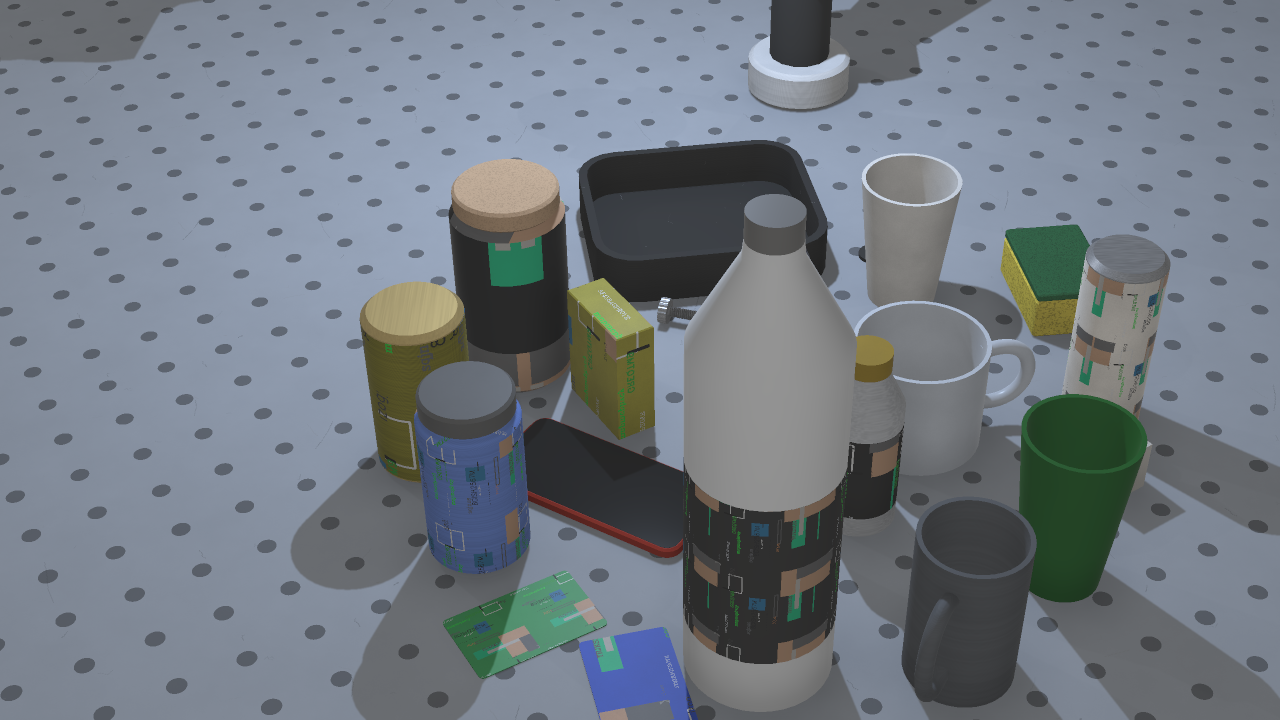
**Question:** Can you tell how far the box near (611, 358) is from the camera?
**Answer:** 115.0 cm

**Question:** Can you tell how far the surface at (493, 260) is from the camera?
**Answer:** 115.4 cm

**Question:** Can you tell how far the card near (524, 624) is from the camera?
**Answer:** 105.2 cm

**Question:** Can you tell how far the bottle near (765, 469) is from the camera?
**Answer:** 88.4 cm

